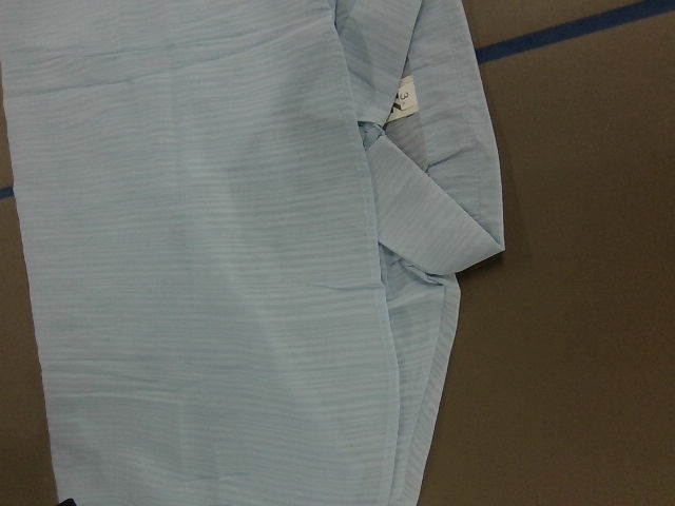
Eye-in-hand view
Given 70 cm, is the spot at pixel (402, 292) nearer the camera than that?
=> yes
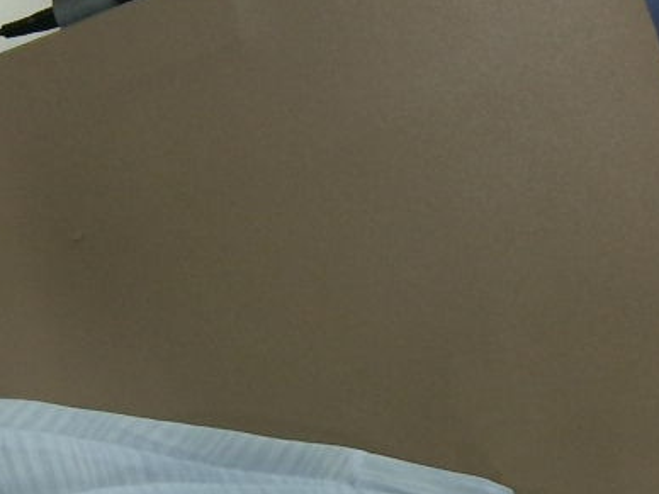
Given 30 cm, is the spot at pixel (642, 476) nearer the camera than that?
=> yes
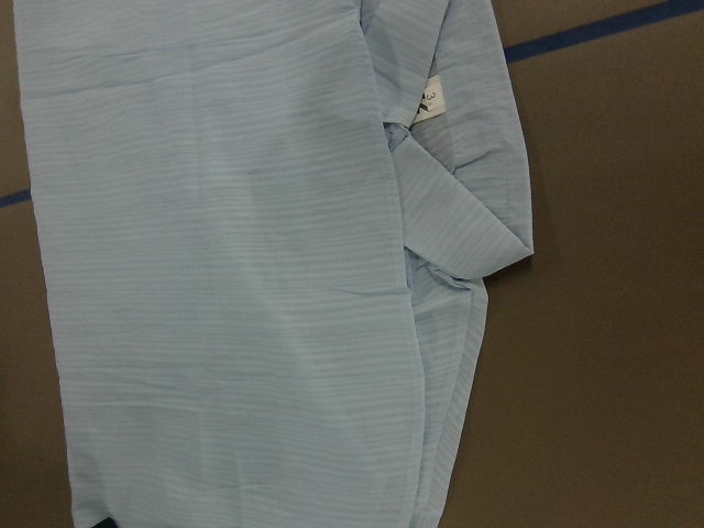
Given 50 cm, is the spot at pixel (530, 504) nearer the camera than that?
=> yes
